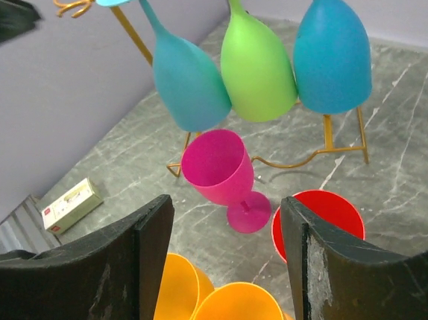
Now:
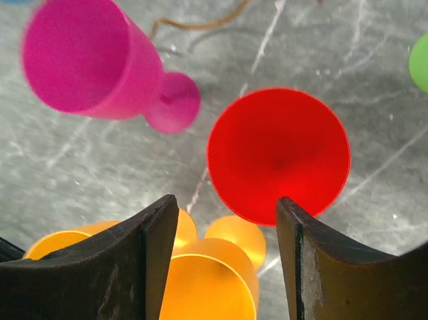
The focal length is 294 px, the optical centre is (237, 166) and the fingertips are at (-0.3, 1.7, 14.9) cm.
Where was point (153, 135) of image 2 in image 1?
[229, 232]
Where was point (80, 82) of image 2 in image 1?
[202, 178]
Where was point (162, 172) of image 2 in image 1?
[229, 261]
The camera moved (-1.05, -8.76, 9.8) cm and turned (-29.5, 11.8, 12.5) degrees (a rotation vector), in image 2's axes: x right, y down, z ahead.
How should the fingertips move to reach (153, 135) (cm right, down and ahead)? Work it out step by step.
In image 1: (229, 232)
Lens distortion: small
Without the rotation = (229, 232) rotated by (29.5, -11.8, -12.5) degrees = (164, 85)
Disparity in y = 85 − 135 = -50 px
Pixels from centre = 85 − 166 = -81 px
Depth = (focal length × move down − pixels from centre × move ahead) / disparity = (294 × (-8.76) − (-81) × 9.8) / (-50) = (-2575.44 − (-793.8)) / (-50) = -1781.64 / (-50) = 35.6 cm
Right of the camera = (x − centre x) × depth / focal length = (153 − 237) × 35.6 / 294 = -10.2 cm
Down from the camera = (y − centre y) × depth / focal length = (135 − 166) × 35.6 / 294 = -3.8 cm
From the fingertips = (right, down, depth) − fingertips = (-10.2, -3.8, 35.6) − (-0.3, 1.7, 14.9) = (-9.9, -5.5, 20.7) cm
Would closing now pinch that exact spot? no
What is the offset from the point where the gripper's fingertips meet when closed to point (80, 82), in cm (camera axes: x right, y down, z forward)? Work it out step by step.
In image 1: (202, 178)
Lens distortion: small
Without the rotation = (202, 178) rotated by (29.5, -11.8, -12.5) degrees = (115, 29)
Disparity in y = 29 − 82 = -53 px
Pixels from centre = 29 − 166 = -137 px
Depth = (focal length × move down − pixels from centre × move ahead) / disparity = (294 × (-8.76) − (-137) × 9.8) / (-53) = (-2575.44 − (-1342.6)) / (-53) = -1232.84 / (-53) = 23.3 cm
Right of the camera = (x − centre x) × depth / focal length = (80 − 237) × 23.3 / 294 = -12.4 cm
Down from the camera = (y − centre y) × depth / focal length = (82 − 166) × 23.3 / 294 = -6.7 cm
From the fingertips = (right, down, depth) − fingertips = (-12.4, -6.7, 23.3) − (-0.3, 1.7, 14.9) = (-12.1, -8.4, 8.4) cm
Would closing now pinch that exact spot? no
